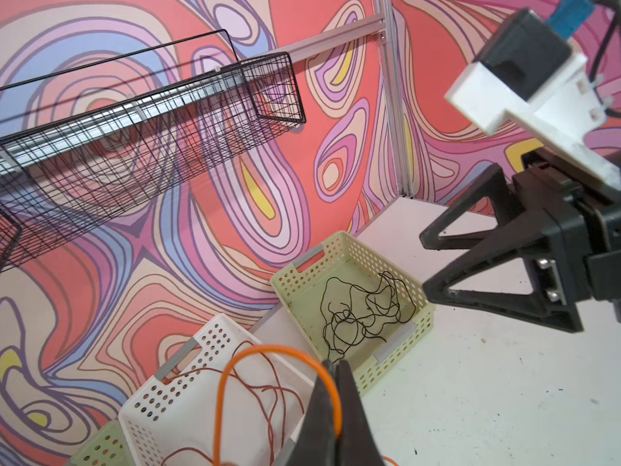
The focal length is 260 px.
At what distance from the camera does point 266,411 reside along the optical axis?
1.498 feet

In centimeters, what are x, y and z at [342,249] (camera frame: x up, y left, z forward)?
(-3.9, -8.3, 65.4)

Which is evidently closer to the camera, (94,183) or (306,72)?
(94,183)

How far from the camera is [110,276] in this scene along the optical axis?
0.466 meters

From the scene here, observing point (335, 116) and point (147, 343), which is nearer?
point (147, 343)

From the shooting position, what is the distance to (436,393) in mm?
387

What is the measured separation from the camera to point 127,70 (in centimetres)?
41.3

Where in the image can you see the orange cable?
[264,348]

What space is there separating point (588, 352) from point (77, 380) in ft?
2.651

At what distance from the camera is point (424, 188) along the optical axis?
0.820m

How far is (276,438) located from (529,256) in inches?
17.45

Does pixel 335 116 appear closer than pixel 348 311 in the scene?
No

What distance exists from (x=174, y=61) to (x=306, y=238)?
0.426m

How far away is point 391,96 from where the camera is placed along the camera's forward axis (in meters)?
0.708

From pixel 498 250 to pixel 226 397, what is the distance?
527 mm

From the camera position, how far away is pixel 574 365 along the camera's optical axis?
347 millimetres

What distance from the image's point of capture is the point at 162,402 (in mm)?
505

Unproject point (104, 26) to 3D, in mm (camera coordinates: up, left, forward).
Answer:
(271, 287, 388)
